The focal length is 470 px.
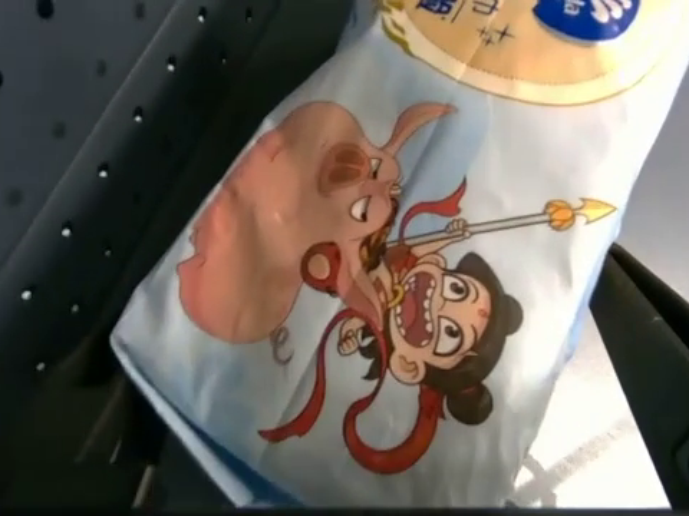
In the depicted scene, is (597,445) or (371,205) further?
(597,445)

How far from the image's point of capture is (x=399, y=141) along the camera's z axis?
89 mm

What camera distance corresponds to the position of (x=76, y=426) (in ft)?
0.235

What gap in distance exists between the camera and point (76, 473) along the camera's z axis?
0.213 feet

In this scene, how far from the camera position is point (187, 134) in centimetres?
20.2

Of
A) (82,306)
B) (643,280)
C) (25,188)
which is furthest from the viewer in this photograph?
(82,306)

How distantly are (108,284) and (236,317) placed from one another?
0.131m

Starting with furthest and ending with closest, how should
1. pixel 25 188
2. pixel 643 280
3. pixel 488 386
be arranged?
pixel 25 188, pixel 643 280, pixel 488 386

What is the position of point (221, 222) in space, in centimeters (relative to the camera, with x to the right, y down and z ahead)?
(-2.4, -0.7, 9.2)

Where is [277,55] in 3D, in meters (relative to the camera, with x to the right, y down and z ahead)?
(-0.032, -0.096, 0.223)

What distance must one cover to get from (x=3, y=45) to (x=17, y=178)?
38 mm

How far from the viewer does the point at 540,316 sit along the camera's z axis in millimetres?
78

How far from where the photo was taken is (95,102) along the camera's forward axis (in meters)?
0.160

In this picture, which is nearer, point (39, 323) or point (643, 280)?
point (643, 280)

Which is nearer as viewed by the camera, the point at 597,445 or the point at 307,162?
the point at 307,162

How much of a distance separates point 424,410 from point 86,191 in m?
0.149

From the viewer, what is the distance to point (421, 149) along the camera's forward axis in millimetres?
88

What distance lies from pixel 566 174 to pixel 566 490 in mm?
127

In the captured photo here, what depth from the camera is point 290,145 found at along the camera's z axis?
9.4 cm

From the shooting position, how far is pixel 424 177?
86mm

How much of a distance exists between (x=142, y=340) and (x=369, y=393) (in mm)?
43

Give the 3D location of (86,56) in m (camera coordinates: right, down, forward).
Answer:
(-0.082, -0.064, 0.152)

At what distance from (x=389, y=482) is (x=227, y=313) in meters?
0.040
